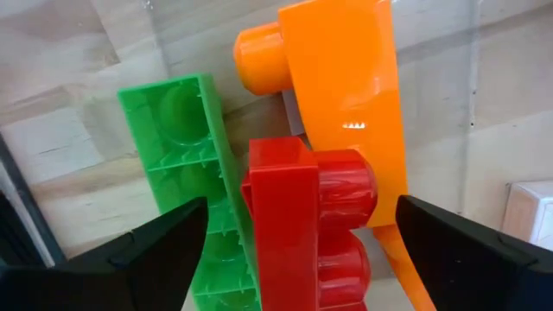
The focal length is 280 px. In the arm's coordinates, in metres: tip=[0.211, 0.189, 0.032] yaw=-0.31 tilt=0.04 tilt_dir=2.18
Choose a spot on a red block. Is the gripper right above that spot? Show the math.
Red block: at (309, 189)
Going straight down, the gripper lands at: (304, 206)
Error right in the image ≈ 0.000 m
Error up in the image ≈ 0.021 m
Image right, in the arm's axes = (cos(yaw), sin(yaw)) = (cos(-0.31), sin(-0.31)) = (0.952, -0.305)
Image up, in the arm's axes = (-sin(yaw), cos(yaw)) = (0.305, 0.952)
Move = error right × image right + error up × image up = 0.000 × (0.952, -0.305) + 0.021 × (0.305, 0.952) = (0.006, 0.020) m
New position = tip + move = (0.211, 0.189) + (0.006, 0.020) = (0.217, 0.209) m
Length of the move = √(0.006² + 0.020²) = 0.021 m
Lined up (within 0.02 m)? 0.021 ≥ 0.02, so no
